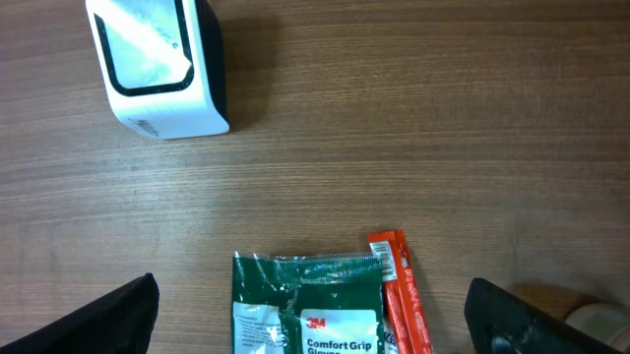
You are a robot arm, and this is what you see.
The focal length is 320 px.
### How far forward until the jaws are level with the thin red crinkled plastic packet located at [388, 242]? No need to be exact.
15 cm

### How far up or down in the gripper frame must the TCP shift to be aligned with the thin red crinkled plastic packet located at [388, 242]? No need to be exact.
Down 9 cm

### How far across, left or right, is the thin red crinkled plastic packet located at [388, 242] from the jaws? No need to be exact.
Right 6 cm

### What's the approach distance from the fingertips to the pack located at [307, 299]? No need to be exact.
12 cm

